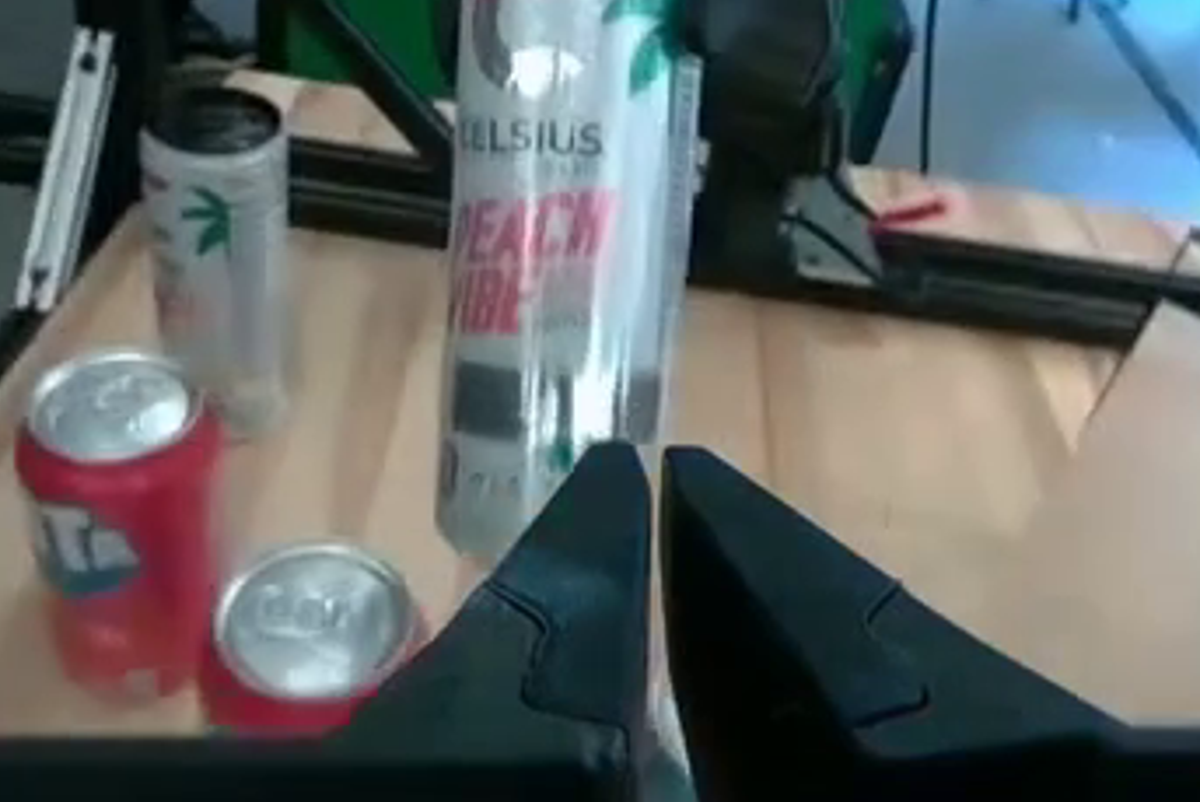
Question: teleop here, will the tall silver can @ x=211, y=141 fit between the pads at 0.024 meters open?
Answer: Nope

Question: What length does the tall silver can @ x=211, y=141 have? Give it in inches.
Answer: 5.7 inches

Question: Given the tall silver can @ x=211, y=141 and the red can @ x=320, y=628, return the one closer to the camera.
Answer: The red can

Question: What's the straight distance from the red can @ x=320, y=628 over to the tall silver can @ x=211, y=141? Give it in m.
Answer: 0.217 meters

